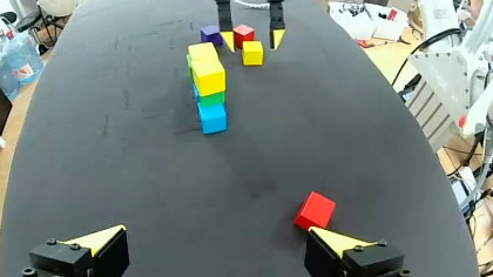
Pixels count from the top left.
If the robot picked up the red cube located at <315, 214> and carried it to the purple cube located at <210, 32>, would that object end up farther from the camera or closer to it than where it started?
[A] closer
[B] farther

B

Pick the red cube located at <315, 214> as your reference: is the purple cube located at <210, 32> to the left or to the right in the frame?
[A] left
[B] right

A

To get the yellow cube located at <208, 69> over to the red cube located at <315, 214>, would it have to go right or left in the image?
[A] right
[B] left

A

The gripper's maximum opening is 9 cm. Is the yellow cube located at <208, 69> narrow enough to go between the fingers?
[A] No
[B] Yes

B

